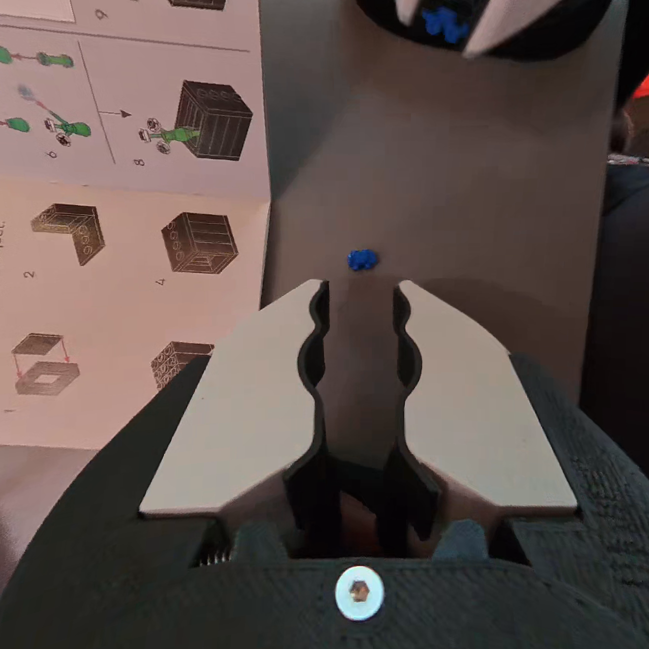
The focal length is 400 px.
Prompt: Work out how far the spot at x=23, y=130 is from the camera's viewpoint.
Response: 157 millimetres

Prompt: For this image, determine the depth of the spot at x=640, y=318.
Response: 164 millimetres

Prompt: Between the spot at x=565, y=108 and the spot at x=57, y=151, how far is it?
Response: 210 millimetres

